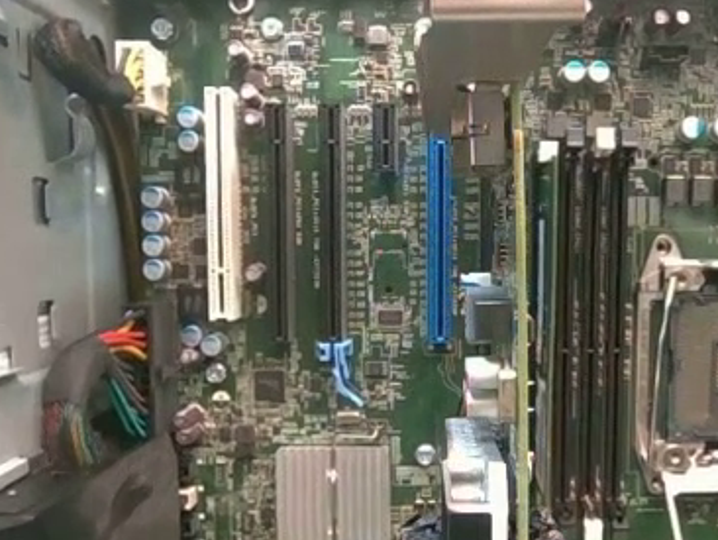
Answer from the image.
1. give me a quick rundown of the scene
It's a close view inside an open computer case, with a green circuit board covered in slots, capacitors and small chips. Bundled cables run down the left by the grey metal case wall, and a finned metal heatsink sits at the bottom. On the right are tall dark memory slots and part of a metal-framed CPU socket.
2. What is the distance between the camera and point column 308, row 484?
30 centimetres
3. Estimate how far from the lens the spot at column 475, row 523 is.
12 centimetres
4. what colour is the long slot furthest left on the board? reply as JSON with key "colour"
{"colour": "white"}
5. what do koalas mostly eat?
Koalas mostly eat eucalyptus leaves.
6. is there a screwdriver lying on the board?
No, there's no screwdriver in view.
